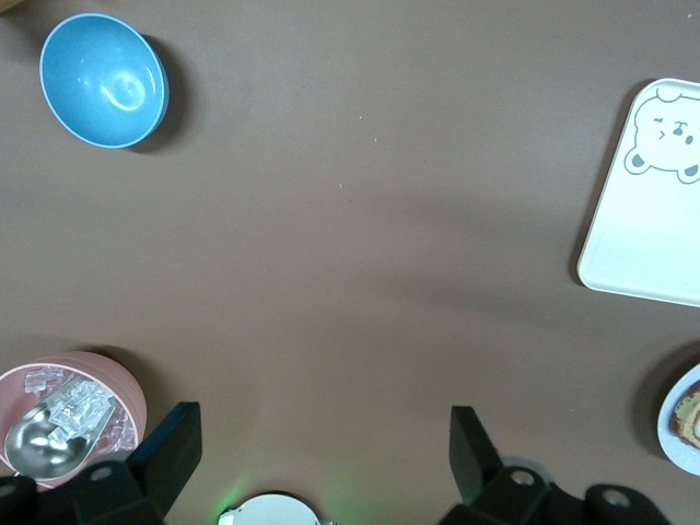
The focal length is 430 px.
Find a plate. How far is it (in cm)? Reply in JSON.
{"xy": [640, 252], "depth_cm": 56.1}
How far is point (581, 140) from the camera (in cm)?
52.4
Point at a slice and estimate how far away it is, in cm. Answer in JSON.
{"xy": [684, 421], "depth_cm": 58.9}
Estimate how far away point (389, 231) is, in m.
0.559
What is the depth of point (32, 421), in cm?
56.6
